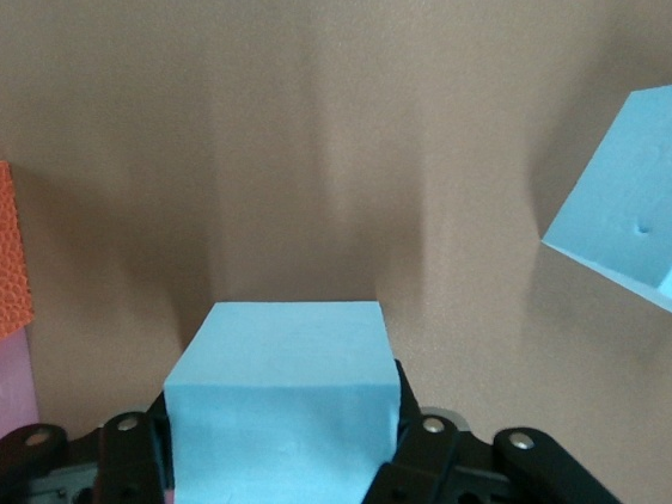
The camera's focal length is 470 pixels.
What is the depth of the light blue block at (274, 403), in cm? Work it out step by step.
Physical size ≈ 6.0 cm
Edges: (166, 403), (398, 403)
Size in the image = 398 - 166 = 232 px
Distance from the camera = focal length × physical size / size in the image = 470 × 6.0 / 232 = 12.2 cm
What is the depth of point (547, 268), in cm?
17.1
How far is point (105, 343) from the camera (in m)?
0.173
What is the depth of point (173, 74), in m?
0.158
